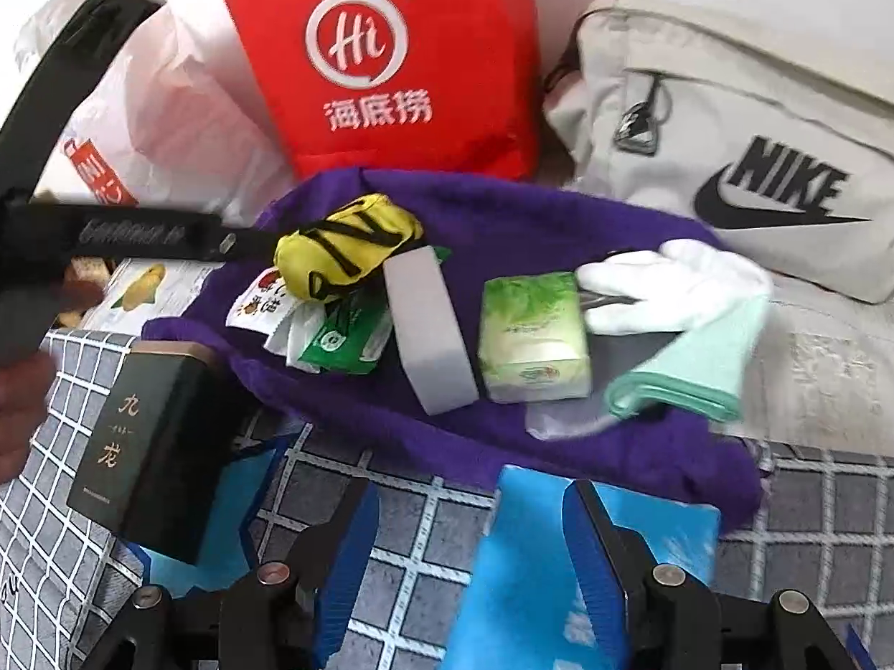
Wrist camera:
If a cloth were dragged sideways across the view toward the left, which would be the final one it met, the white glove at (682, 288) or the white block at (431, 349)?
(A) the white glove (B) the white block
B
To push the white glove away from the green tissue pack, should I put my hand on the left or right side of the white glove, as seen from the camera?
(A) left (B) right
A
